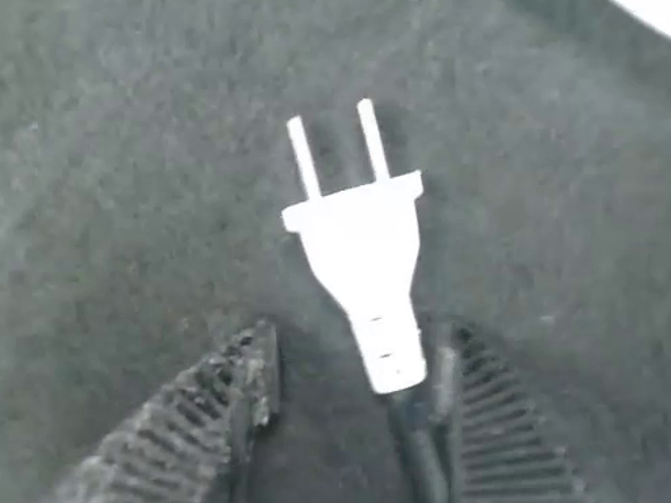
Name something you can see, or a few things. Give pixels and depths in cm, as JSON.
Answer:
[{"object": "two-prong plug", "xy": [360, 238], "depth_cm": 10.9}]

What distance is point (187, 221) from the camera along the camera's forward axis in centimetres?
11.7

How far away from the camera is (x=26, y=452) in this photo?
123 mm

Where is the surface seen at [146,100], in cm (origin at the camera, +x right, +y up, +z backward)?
(-3.5, 2.8, -11.5)

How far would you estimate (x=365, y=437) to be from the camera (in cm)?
12.1

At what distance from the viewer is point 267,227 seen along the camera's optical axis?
0.384 feet

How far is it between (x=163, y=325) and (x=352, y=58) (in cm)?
6.2

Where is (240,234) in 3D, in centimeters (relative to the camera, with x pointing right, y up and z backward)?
(-1.8, 0.3, -11.7)

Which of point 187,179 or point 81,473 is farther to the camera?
point 187,179

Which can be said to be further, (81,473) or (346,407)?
(346,407)

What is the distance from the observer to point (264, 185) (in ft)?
0.381

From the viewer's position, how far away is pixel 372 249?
11.0 cm

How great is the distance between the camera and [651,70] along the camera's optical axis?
112mm

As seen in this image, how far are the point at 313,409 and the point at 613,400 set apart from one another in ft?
0.190

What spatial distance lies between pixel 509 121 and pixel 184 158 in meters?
0.061

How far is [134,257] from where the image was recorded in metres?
0.118
